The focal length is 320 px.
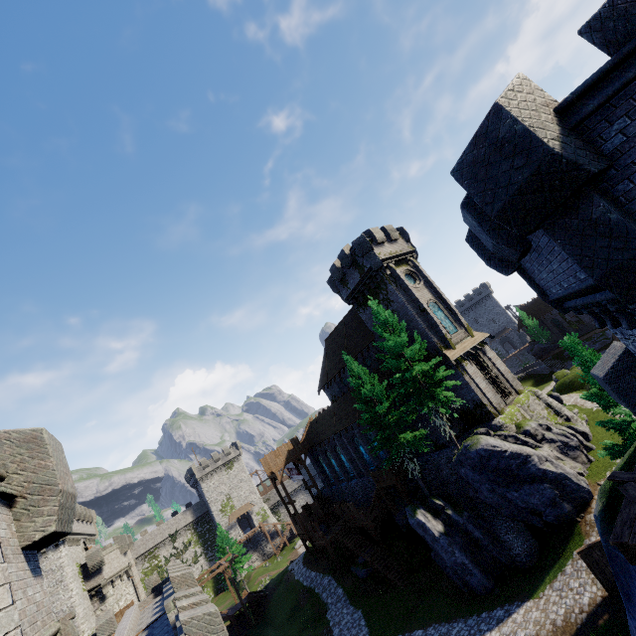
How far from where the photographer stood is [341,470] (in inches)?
1613

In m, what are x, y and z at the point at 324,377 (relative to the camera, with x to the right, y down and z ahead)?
(0.90, 8.20, 44.09)

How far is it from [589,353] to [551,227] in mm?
14708

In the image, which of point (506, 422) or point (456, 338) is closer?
point (506, 422)

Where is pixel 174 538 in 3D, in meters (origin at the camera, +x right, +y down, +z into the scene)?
(-27.97, 42.87, 61.94)

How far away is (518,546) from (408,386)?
13.5m

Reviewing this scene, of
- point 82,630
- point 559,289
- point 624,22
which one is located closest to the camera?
point 624,22

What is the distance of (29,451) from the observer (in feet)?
18.5

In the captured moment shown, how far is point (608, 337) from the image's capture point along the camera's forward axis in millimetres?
46406

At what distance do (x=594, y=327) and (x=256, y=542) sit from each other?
243 ft

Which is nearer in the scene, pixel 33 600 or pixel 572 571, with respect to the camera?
pixel 33 600

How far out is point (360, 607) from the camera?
28.2 metres

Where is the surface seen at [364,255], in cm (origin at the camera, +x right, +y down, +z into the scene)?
(448, -602, 3081)

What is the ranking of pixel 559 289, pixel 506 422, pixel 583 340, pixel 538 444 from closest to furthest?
pixel 559 289, pixel 538 444, pixel 506 422, pixel 583 340

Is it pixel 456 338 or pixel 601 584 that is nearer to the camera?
pixel 601 584

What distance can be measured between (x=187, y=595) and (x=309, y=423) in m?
32.2

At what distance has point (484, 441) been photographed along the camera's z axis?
71.7 ft

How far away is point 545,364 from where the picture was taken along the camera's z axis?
52656 millimetres

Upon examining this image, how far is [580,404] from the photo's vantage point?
32.4 meters

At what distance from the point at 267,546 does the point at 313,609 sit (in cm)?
3825

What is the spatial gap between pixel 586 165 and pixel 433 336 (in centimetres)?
2540

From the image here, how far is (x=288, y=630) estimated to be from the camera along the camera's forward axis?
32.0 meters

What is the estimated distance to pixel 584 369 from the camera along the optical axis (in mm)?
15766
